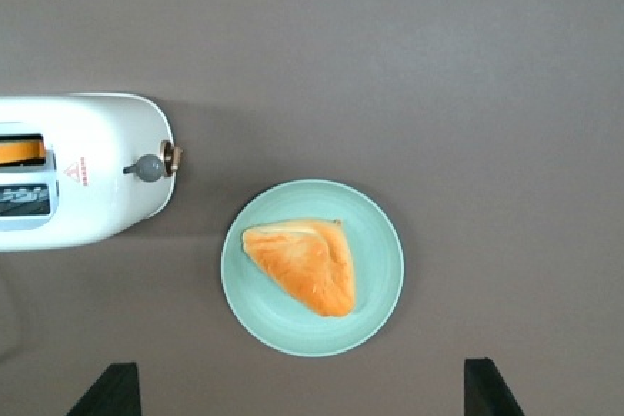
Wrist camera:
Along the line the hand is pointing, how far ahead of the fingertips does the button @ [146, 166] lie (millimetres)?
323

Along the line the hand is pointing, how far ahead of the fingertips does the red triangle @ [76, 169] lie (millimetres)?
293

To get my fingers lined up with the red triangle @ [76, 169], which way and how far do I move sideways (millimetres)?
left: 207

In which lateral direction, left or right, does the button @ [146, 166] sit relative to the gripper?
left

